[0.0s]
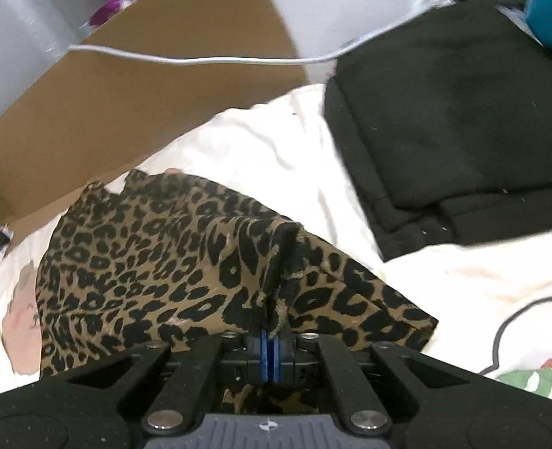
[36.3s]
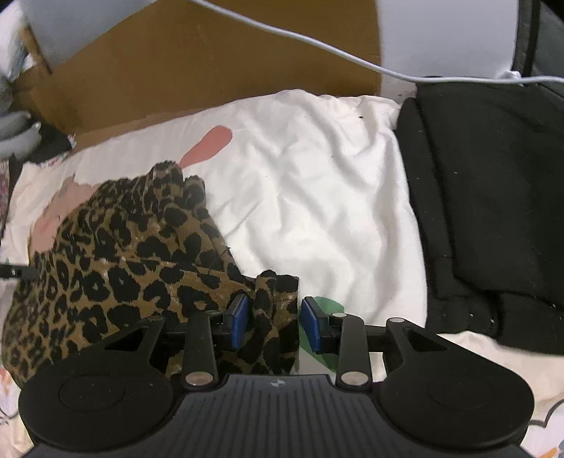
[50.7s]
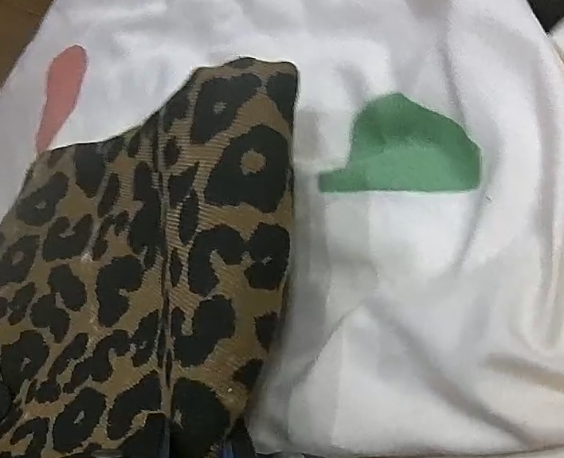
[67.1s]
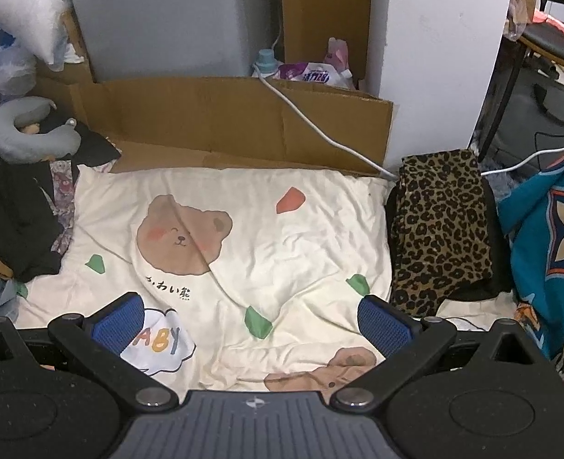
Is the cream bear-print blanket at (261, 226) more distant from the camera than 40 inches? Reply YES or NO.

NO

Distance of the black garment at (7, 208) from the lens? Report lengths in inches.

24.3 inches

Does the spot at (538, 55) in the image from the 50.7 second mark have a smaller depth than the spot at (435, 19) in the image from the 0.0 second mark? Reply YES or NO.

YES

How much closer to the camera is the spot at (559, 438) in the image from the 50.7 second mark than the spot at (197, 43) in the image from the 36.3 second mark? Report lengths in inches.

7.1 inches

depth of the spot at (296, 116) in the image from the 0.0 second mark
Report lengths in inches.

14.0 inches

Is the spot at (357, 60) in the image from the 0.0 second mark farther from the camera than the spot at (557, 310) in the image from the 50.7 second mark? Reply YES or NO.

YES

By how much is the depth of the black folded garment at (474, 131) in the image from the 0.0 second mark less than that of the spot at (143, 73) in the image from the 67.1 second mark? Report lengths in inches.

22.5 inches

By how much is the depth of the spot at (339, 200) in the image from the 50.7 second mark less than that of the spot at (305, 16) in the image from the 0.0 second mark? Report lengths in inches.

7.7 inches

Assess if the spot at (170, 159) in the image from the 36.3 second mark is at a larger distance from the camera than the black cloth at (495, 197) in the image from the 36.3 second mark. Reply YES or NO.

YES

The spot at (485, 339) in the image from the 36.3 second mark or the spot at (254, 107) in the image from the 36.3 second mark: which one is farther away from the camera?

The spot at (254, 107) in the image from the 36.3 second mark

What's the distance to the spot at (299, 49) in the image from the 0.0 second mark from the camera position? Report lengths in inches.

16.0 inches

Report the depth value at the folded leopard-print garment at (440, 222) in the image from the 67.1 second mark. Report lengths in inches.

24.9 inches

